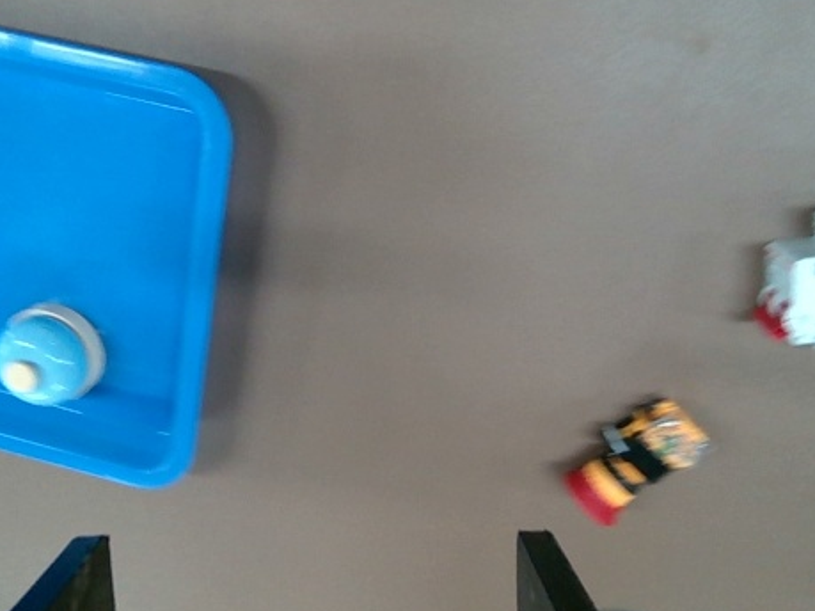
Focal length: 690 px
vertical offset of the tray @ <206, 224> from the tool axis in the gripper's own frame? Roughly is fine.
It's 3 inches up.
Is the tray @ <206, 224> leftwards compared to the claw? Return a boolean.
True
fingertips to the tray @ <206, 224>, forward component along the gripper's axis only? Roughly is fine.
Looks like 9 inches.
